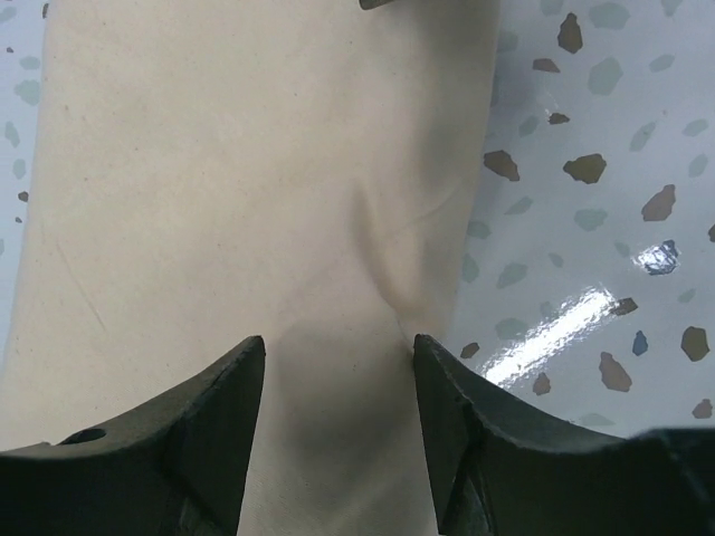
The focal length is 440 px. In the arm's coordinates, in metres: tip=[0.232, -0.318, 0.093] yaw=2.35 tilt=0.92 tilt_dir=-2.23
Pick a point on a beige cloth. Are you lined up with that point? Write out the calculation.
Beige cloth: at (257, 166)
Where the gripper would land if lowered vertically: (347, 340)
Gap right in the picture ~ -0.035 m
Gap up in the picture ~ 0.066 m
Picture right, in the arm's axes = (cos(yaw), sin(yaw)) = (cos(2.35), sin(2.35)) = (-0.703, 0.711)
Picture up, in the arm's axes = (-sin(yaw), cos(yaw)) = (-0.711, -0.703)
Move = gap right * picture right + gap up * picture up = -0.035 * (-0.703, 0.711) + 0.066 * (-0.711, -0.703) = (-0.022, -0.071) m
Goal = tip + move = (0.232, -0.318) + (-0.022, -0.071) = (0.210, -0.389) m
Length of the move = sqrt((-0.022)**2 + (-0.071)**2) = 0.074 m
Lined up (within 0.02 m)? 0.074 >= 0.02, so no
